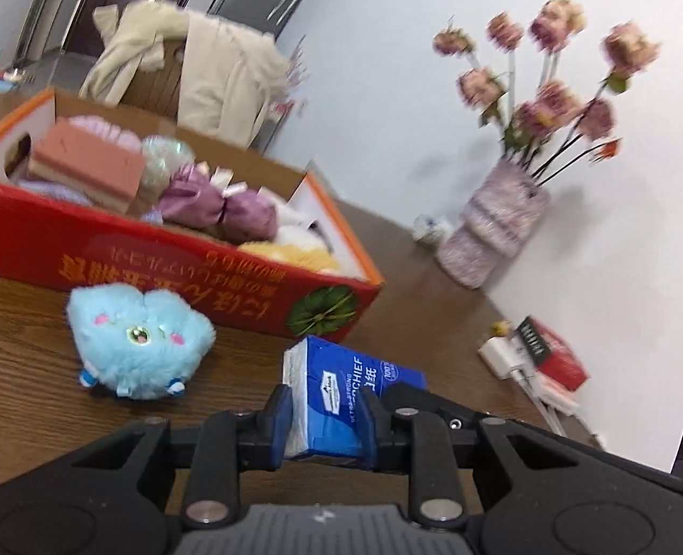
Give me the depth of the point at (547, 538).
~4.6 cm.
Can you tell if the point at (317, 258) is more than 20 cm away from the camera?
Yes.
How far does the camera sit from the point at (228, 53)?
~90.5 cm.
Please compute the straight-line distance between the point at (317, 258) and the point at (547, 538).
~28.7 cm.
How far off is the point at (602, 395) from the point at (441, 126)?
~76.1 cm.
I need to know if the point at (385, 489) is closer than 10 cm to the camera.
No.
